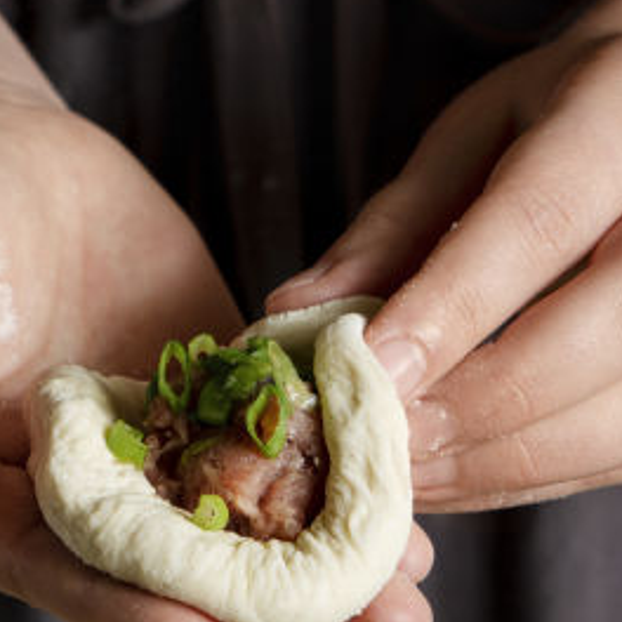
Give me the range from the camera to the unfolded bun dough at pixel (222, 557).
0.347 metres
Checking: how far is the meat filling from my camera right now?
0.364 metres
